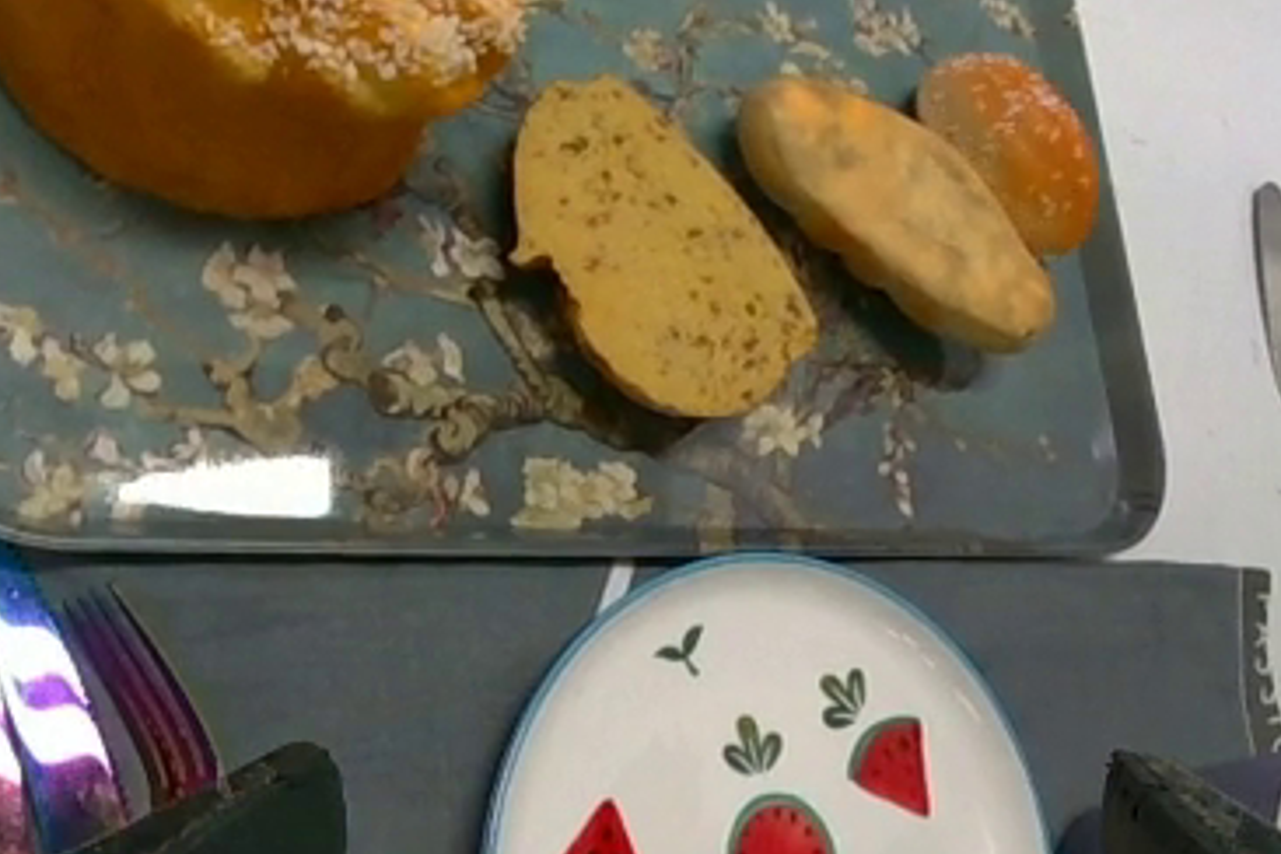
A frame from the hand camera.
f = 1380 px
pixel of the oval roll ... (894,204)
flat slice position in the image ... (656,243)
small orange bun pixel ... (1013,145)
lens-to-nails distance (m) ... Not visible.
